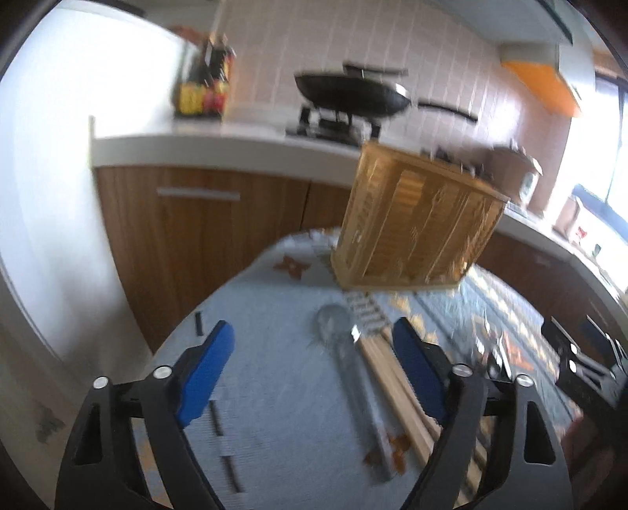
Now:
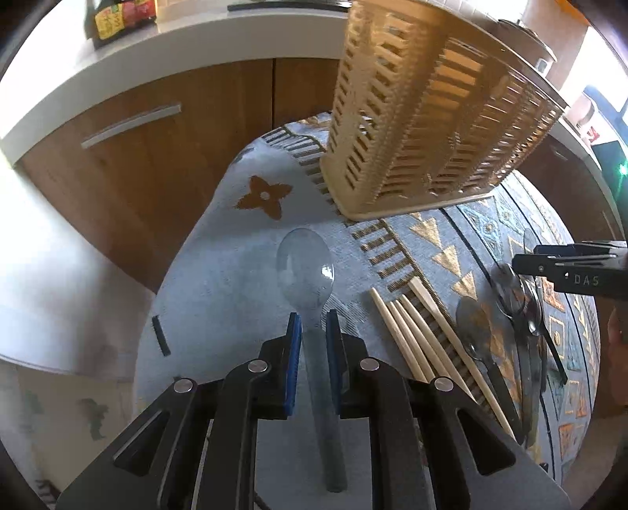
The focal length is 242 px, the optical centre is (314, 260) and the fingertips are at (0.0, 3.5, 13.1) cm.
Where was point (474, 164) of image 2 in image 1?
[432, 255]
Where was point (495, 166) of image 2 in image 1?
[453, 260]
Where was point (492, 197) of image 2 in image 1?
[458, 287]
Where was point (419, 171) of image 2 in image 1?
[392, 259]
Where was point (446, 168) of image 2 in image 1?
[412, 259]
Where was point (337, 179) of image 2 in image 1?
[340, 263]
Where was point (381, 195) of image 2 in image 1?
[367, 274]
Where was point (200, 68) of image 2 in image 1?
[261, 174]
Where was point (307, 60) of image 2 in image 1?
[333, 187]
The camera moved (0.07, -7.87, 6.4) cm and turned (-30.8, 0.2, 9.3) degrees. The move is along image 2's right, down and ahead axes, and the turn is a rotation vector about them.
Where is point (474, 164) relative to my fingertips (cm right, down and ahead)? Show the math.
In image 1: (432, 255)
Lens distortion: too large to triangulate
Depth by eye ≈ 13.6 cm
Right of the camera ≈ 11.6 cm
Down from the camera ≈ -6.9 cm
Offset = (right, down, depth) - fingertips = (11.6, -6.9, 13.6) - (0.0, 3.5, 13.1) = (11.6, -10.4, 0.5) cm
If I closed now, would that point be between the fingertips? no
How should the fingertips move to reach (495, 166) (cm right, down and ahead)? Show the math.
In image 1: (453, 260)
Lens distortion: too large to triangulate
Depth by eye ≈ 14.9 cm
Right of the camera ≈ 15.3 cm
Down from the camera ≈ -7.9 cm
Offset = (right, down, depth) - fingertips = (15.3, -7.9, 14.9) - (0.0, 3.5, 13.1) = (15.3, -11.4, 1.8) cm
If I closed now, would that point be between the fingertips? no
